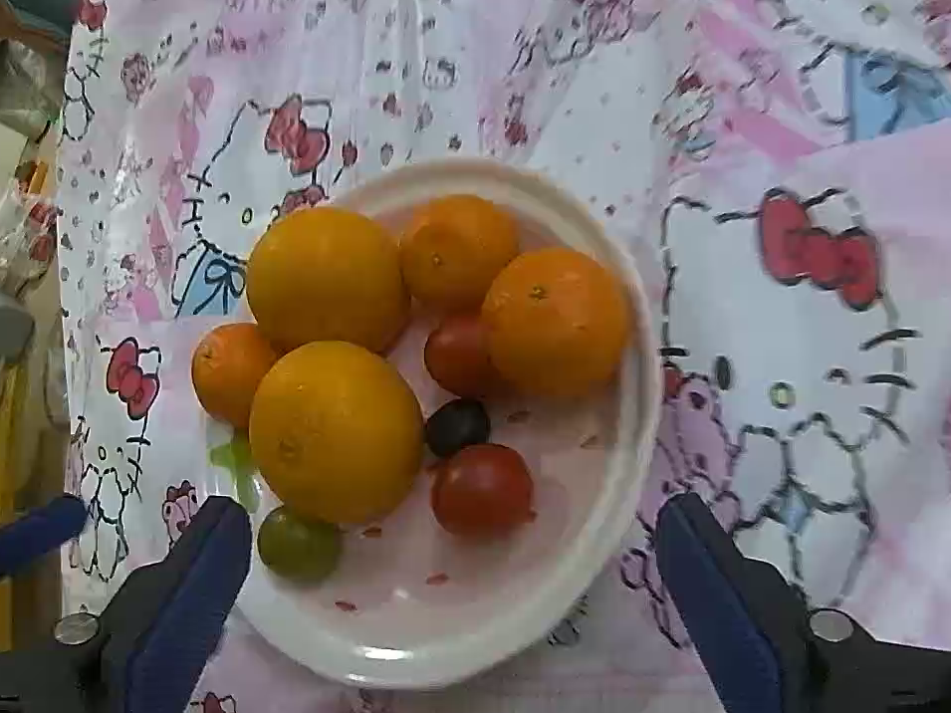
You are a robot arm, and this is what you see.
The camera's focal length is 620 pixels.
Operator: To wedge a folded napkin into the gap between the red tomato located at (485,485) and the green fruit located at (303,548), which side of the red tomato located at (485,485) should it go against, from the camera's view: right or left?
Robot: left
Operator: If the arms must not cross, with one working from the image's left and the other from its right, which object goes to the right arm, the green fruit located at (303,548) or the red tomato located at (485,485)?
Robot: the red tomato
